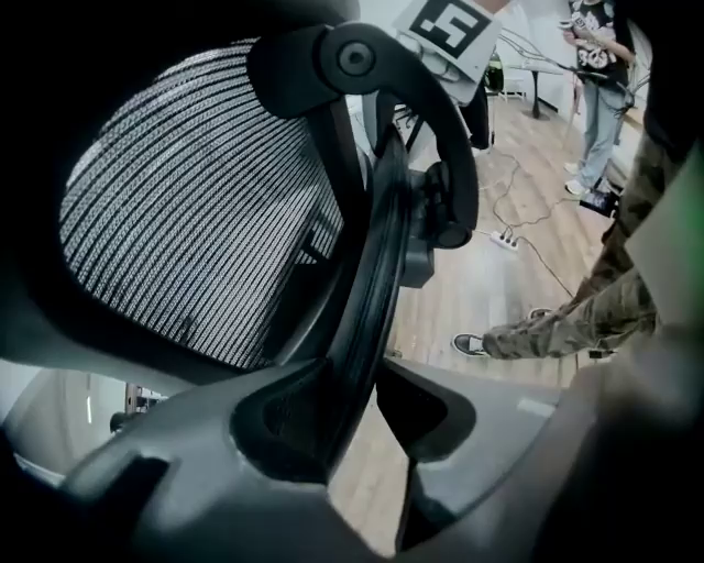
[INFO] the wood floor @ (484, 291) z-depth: 29.7 inches.
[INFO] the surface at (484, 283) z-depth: 30.4 inches.
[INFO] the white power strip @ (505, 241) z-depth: 30.0 inches.
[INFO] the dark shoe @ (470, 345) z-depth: 26.9 inches.
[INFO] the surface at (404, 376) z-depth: 2.6 inches.
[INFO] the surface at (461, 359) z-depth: 27.0 inches.
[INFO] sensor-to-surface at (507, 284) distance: 27.6 inches.
